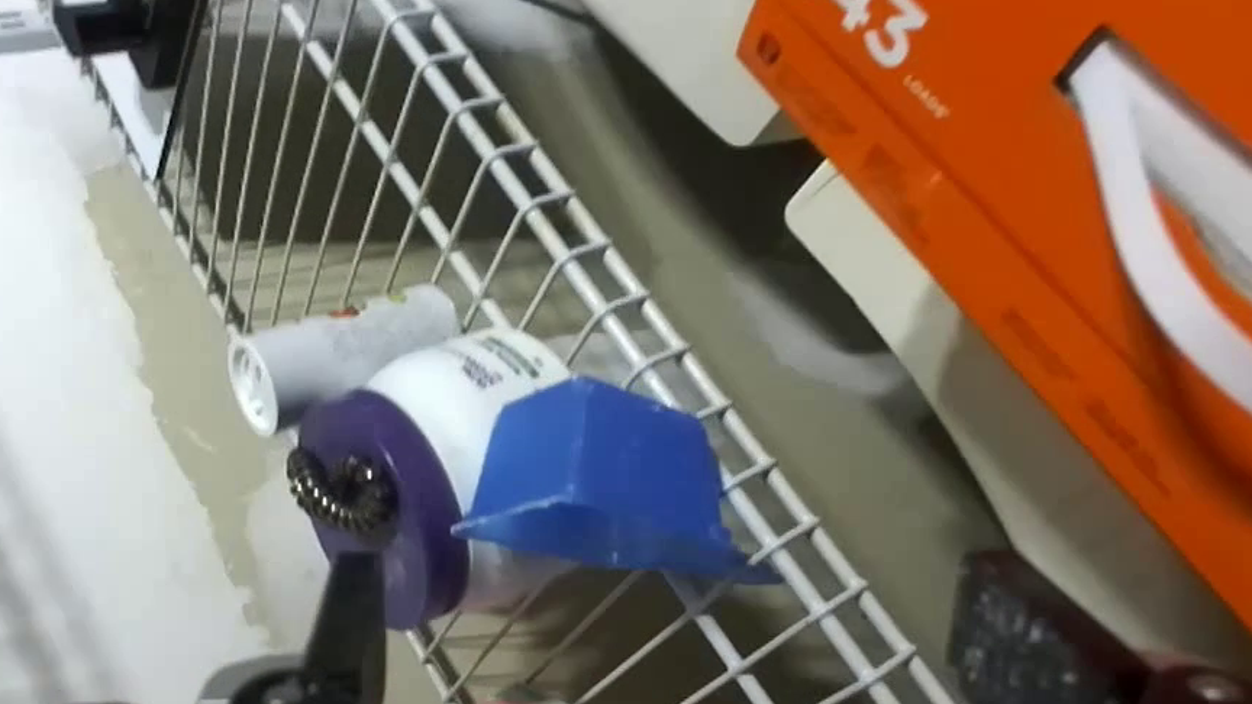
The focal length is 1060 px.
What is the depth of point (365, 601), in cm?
14.0
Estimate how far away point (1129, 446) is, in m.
0.27
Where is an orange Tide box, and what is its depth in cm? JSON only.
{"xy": [1094, 96], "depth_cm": 23.6}
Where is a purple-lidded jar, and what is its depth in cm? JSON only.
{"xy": [354, 426], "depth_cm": 36.5}
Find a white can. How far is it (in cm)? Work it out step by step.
Pixel: (315, 357)
Opposite edges: (234, 392), (458, 324)
Apparent size = √((458 - 234)² + (392 - 324)²) = 234 px
Actual size ≈ 9.4 cm
Depth = focal length × actual size / apparent size = 1060 × 9.4 / 234 = 42.6 cm
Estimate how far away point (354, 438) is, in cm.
36.4
